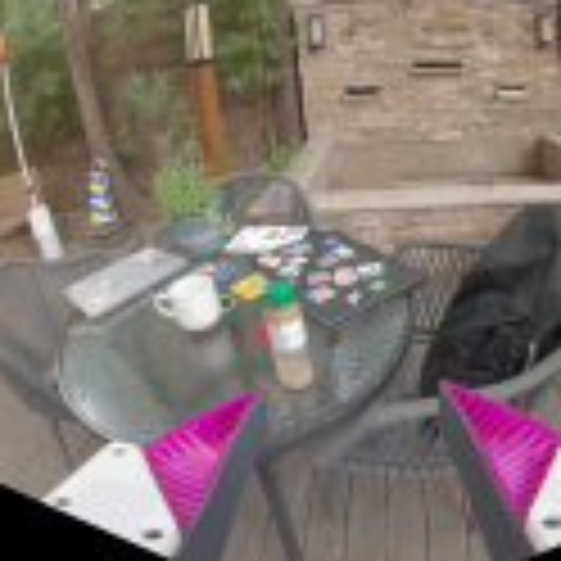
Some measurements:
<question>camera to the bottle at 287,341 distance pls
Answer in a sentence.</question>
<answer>The camera sees the bottle at 287,341 at a depth of 0.57 m.</answer>
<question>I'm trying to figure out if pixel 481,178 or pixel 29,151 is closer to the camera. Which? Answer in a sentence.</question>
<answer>Comparing pixel 481,178 with pixel 29,151, the nearer to the camera is pixel 481,178.</answer>
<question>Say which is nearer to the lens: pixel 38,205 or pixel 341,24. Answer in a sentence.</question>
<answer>Of pixel 341,24 and pixel 38,205, the one nearer the lens is pixel 341,24.</answer>
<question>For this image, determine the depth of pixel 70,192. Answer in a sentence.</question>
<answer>Pixel 70,192 is at a depth of 4.69 m.</answer>
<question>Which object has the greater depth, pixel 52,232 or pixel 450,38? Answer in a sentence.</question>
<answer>Measured from the camera, the farther of pixel 52,232 and pixel 450,38 is pixel 52,232.</answer>
